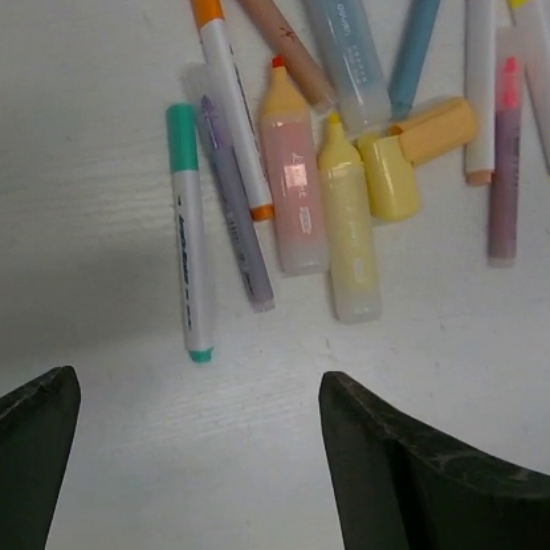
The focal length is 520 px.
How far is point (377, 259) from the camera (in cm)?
27.1
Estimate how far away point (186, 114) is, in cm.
24.0
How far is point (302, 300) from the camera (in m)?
0.269
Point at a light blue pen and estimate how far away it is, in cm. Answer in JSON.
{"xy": [415, 49], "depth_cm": 25.0}
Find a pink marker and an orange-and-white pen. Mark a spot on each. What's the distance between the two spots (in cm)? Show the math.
Pink marker: at (509, 78), depth: about 26.2 cm
Orange-and-white pen: at (229, 92), depth: about 24.1 cm
Difference in the image plane: about 14.4 cm
Depth difference = 26.2 - 24.1 = 2.1 cm
Straight-line distance = sqrt(difference in the image plane^2 + depth difference^2) = sqrt(14.4^2 + 2.1^2) = 14.6 cm
